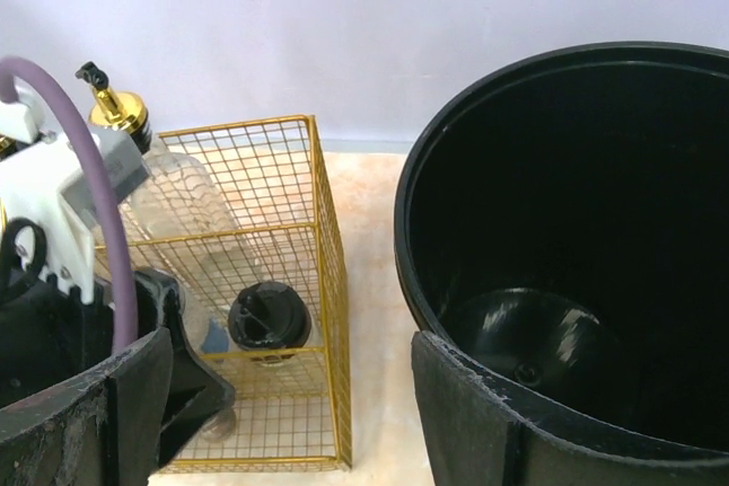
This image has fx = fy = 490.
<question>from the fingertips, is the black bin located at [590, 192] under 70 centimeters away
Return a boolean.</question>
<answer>true</answer>
